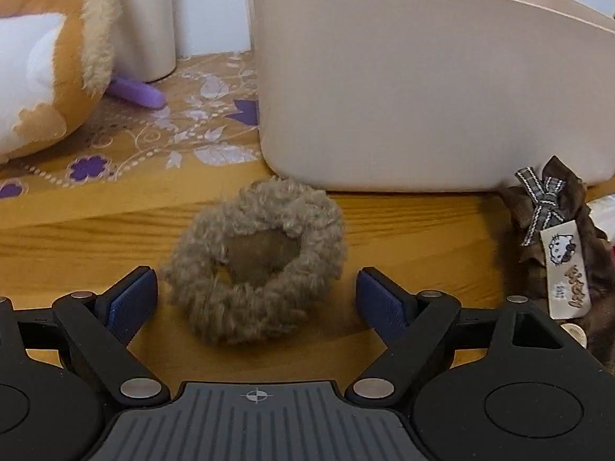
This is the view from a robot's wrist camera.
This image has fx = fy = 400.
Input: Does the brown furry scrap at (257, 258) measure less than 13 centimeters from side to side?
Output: Yes.
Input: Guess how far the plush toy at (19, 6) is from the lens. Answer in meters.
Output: Roughly 0.175 meters from the viewpoint.
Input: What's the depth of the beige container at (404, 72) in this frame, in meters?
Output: Somewhere near 0.157 meters.
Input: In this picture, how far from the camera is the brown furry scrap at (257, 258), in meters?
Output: That's 0.160 meters.
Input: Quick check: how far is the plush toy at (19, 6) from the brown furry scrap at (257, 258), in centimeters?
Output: I get 18.5 centimeters.
